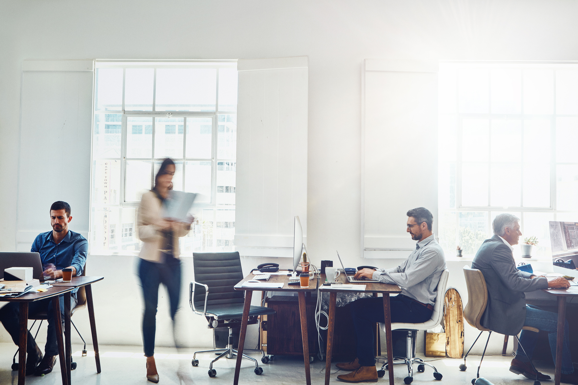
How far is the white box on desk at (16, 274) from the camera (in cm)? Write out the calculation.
Edge pixels: (4, 273), (32, 274)
True size ≈ 21.4 cm
Size in pixels = √((32 - 4)² + (274 - 273)²) = 28 px
Focal length ≈ 380 px
Depth = focal length × true size / size in pixels = 380 × 21.4 / 28 = 290.4 cm
